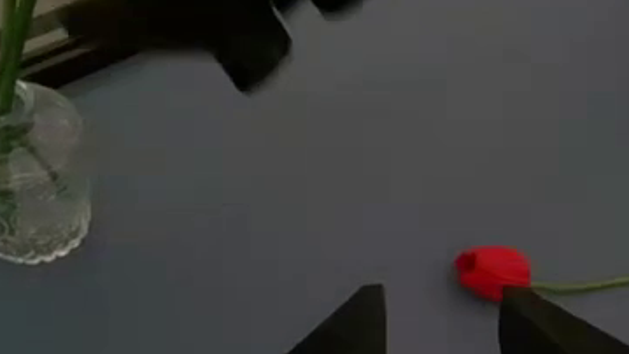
* **the surface at (226, 351) depth (from camera) (metres):** 0.31
* **measured depth of the surface at (514, 190) (metres):** 0.42
* **the surface at (514, 202) depth (metres):** 0.41
* **greater camera distance (the surface at (538, 253), the surface at (42, 177)):** surface at (538, 253)
* **est. distance the surface at (622, 284) to the surface at (42, 177) (metres):** 0.37
* **est. distance the surface at (226, 351) to the surface at (514, 190) (metres):** 0.24
* **the surface at (538, 253)–the surface at (310, 190) distance (metres):** 0.17
* **sensor-to-surface at (622, 284) distance (metres):** 0.37
